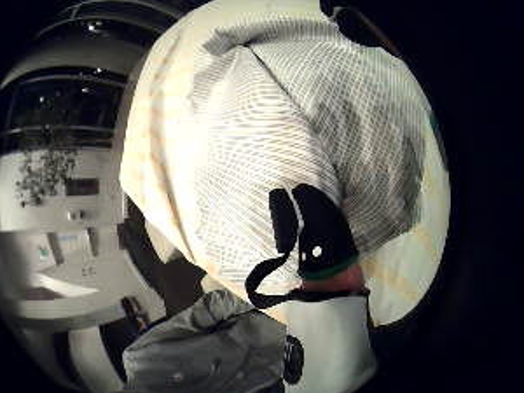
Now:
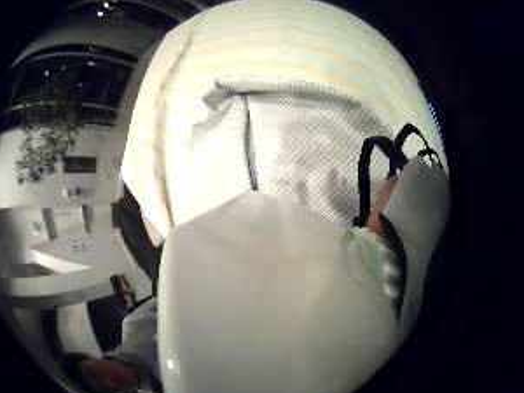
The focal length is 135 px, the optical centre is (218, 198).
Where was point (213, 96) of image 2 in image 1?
[214, 45]
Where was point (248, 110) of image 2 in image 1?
[253, 56]
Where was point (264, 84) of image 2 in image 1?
[264, 29]
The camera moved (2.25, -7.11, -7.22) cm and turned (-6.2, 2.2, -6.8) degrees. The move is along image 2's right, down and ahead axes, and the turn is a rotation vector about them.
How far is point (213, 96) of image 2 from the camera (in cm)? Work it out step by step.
In image 1: (214, 45)
Lens distortion: too large to triangulate
Depth by eye ≈ 17.5 cm
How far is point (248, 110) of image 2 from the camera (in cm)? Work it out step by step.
In image 1: (253, 56)
Lens distortion: too large to triangulate
Depth by eye ≈ 17.7 cm
